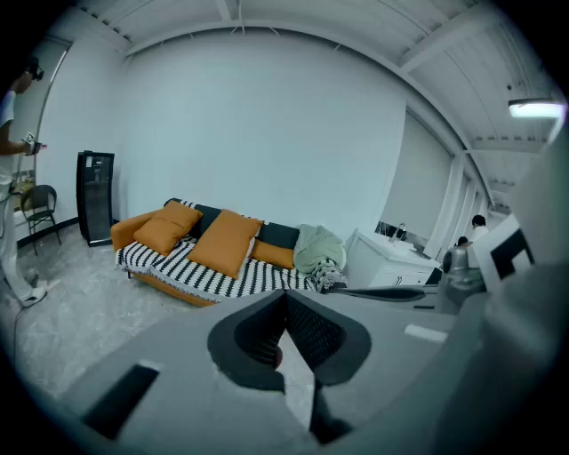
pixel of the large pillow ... (224, 242)
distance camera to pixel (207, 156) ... 1.053 metres.
